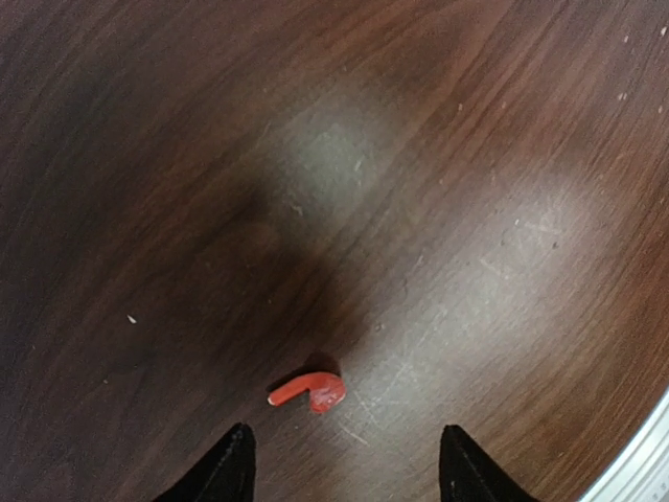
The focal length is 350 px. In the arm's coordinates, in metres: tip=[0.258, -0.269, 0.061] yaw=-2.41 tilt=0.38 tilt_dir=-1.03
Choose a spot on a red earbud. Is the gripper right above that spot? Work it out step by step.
Red earbud: pixel (327, 391)
Where the gripper would land: (339, 389)
Gap right in the image ≈ -0.005 m
Gap up in the image ≈ 0.000 m
Image right, in the arm's axes = (cos(yaw), sin(yaw)) = (cos(-2.41), sin(-2.41)) = (-0.744, -0.668)
Image up, in the arm's axes = (-sin(yaw), cos(yaw)) = (0.668, -0.744)
Move = gap right × image right + gap up × image up = -0.005 × (-0.744, -0.668) + 0.000 × (0.668, -0.744) = (0.004, 0.003) m
Goal = tip + move = (0.258, -0.269) + (0.004, 0.003) = (0.262, -0.266) m
Distance to move = √(0.004² + 0.003²) = 0.005 m
Lined up (within 0.02 m)? 0.005 < 0.02, so yes
